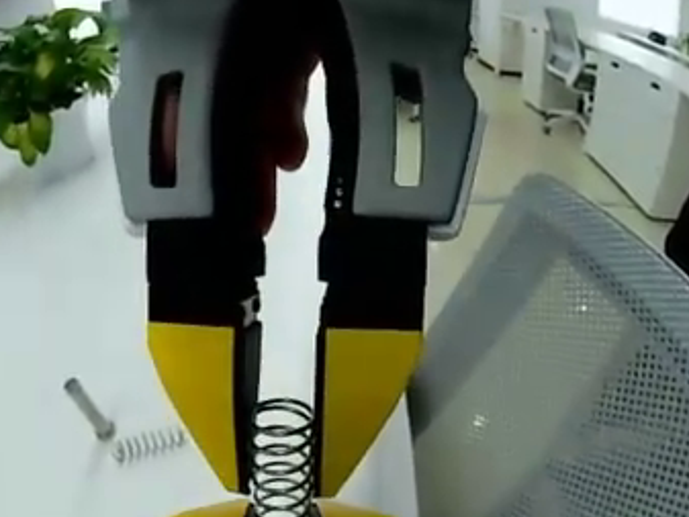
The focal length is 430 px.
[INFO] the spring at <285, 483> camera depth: 0.109m.
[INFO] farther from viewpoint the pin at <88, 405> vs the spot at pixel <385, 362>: The pin at <88, 405>.
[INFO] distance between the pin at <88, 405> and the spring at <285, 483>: 0.203m.
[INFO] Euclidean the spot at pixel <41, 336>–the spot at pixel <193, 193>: 0.370m.
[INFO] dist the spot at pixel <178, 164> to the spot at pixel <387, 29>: 0.053m.
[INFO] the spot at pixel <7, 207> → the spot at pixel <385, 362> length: 0.785m.
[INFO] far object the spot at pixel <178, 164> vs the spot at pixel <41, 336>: The spot at pixel <41, 336>.
